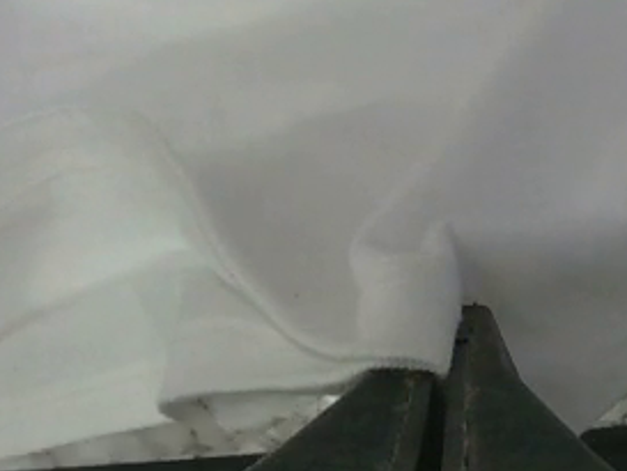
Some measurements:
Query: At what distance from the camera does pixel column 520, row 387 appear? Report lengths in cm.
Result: 10.3 cm
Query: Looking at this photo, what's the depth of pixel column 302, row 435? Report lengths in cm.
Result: 9.4 cm
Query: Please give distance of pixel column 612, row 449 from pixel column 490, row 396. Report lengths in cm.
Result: 22.8 cm
